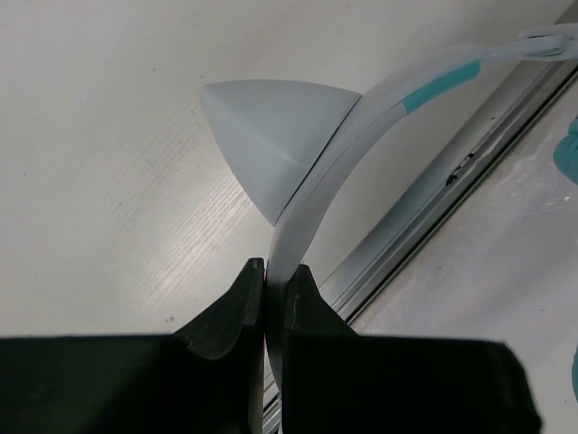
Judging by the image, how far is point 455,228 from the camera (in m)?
0.33

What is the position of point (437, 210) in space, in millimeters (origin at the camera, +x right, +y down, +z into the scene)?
(128, -6, 339)

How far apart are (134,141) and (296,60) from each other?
153 mm

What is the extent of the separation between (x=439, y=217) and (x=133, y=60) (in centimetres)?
29.1

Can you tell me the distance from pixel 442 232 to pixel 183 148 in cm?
23.3

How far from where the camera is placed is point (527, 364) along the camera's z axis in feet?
1.13

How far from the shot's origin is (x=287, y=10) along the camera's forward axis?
0.32 m

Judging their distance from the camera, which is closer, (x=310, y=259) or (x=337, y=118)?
(x=337, y=118)

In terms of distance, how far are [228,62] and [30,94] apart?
17.2cm

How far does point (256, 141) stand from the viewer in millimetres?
122

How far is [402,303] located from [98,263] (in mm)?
273

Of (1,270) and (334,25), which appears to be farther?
(1,270)

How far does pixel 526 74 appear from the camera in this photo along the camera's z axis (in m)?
0.32

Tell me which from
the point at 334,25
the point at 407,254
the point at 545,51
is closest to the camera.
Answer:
the point at 545,51

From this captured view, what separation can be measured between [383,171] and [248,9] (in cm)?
17.4

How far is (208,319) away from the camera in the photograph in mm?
88

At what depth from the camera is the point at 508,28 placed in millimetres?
319

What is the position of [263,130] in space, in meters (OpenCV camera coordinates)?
(-0.008, -0.026, 0.121)

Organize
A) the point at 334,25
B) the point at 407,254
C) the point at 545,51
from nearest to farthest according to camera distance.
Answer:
the point at 545,51 < the point at 334,25 < the point at 407,254

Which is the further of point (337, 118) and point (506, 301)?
point (506, 301)

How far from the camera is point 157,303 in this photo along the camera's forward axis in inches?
14.03

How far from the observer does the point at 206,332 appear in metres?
0.08

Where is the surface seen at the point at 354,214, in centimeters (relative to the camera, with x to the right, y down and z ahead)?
(5.7, -0.2, 34.1)
